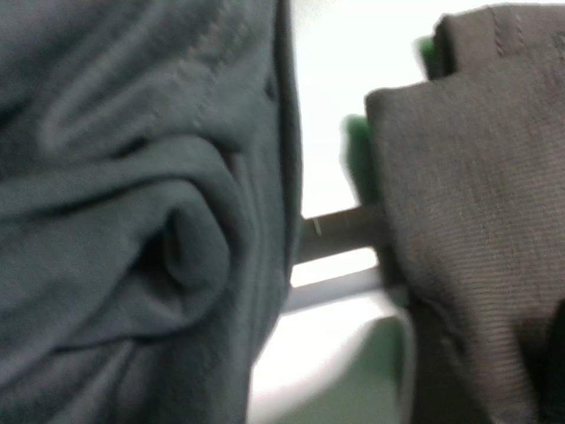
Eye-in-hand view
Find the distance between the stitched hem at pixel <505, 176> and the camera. Approximately 10.9cm
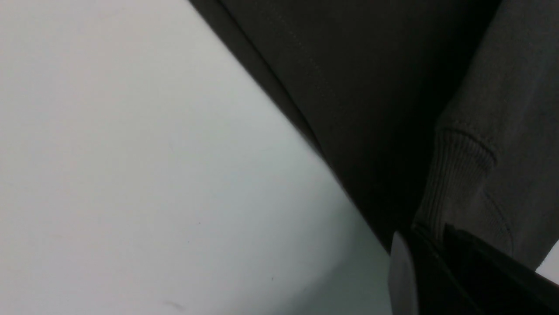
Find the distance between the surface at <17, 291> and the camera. Approximately 21.3cm
